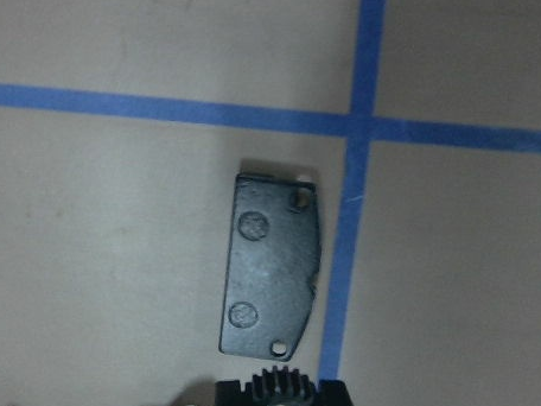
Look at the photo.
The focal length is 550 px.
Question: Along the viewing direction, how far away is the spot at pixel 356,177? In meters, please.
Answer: About 0.244 m.

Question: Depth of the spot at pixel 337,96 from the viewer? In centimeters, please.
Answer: Maybe 23.4 cm.

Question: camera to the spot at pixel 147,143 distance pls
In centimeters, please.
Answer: Its depth is about 24.1 cm.

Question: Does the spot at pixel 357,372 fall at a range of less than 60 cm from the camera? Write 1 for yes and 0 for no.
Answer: 1

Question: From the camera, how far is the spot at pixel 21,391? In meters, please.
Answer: It's 0.283 m away.

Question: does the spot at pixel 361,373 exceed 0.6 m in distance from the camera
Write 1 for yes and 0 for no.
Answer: 0

